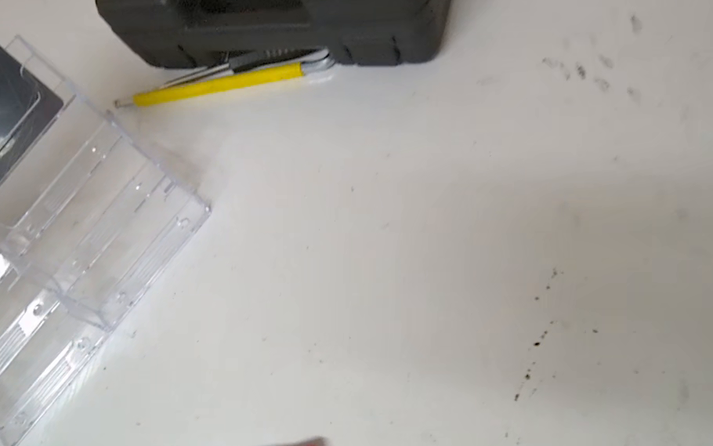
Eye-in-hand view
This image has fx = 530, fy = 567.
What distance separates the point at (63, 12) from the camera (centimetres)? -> 49.8 centimetres
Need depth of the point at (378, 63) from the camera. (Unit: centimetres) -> 34.2 centimetres
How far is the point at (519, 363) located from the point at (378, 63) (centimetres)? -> 19.1 centimetres
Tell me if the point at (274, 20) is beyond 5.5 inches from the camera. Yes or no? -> yes
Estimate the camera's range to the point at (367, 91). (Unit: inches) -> 13.7 inches
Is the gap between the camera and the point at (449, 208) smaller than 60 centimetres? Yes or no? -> yes
